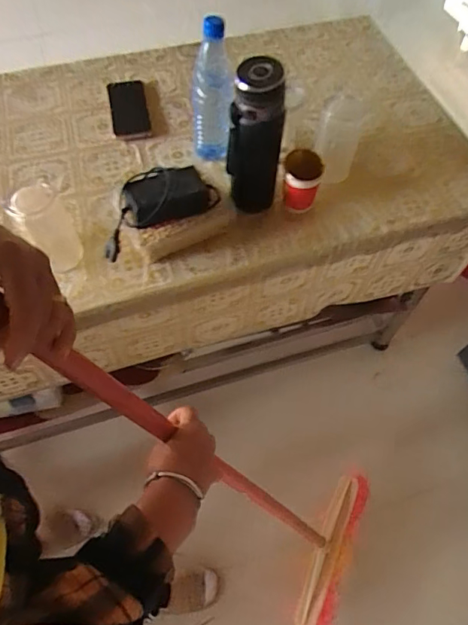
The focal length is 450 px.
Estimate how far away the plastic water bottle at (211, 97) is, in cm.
77.6
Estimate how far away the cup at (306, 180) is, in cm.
76.3
